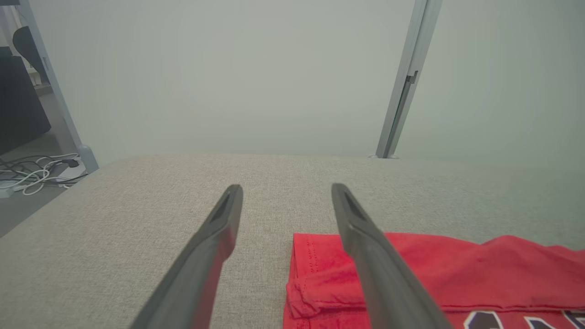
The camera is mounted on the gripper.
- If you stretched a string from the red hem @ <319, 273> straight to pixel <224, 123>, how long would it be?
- 25.7 inches
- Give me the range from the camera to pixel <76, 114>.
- 27.4 inches
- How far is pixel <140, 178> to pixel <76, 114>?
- 24.3 inches
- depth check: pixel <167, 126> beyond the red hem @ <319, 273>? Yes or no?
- yes
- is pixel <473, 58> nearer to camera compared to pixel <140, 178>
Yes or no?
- no
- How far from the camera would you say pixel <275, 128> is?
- 29.3 inches
